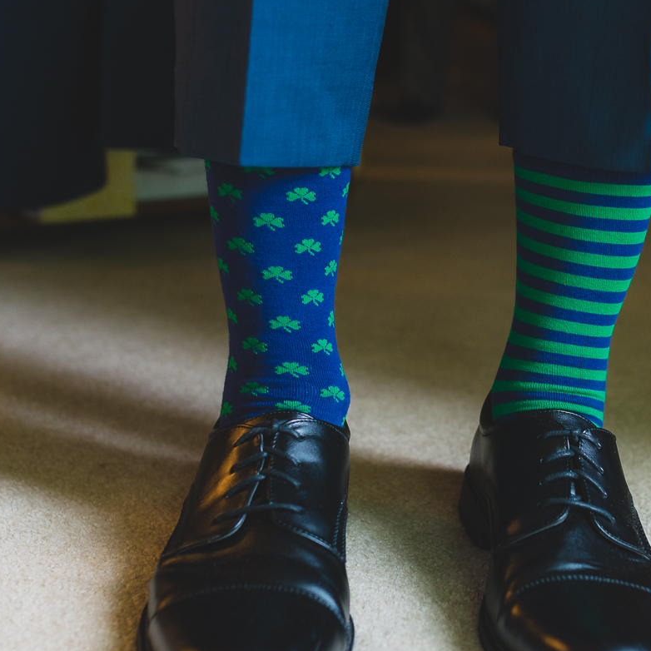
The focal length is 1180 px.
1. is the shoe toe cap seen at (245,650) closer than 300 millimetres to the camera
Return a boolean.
false
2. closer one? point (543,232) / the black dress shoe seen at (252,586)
the black dress shoe seen at (252,586)
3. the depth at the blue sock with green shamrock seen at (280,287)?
731 millimetres
